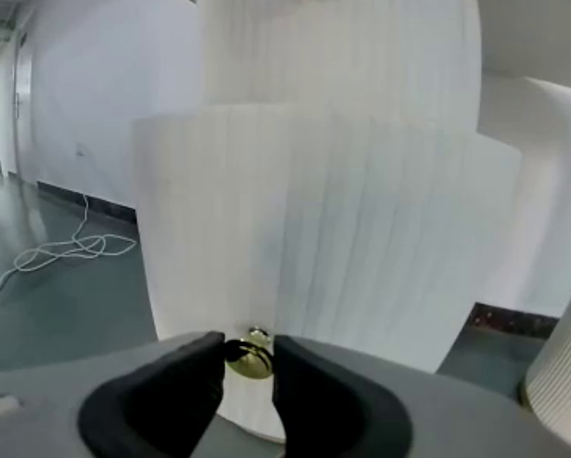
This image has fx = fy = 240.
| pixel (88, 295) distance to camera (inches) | 23.6 |
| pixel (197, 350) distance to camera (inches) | 3.5 |
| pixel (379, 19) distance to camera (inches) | 5.2 |
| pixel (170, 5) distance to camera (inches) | 27.1 |
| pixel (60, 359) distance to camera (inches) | 15.1 |
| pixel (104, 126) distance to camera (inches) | 40.3 |
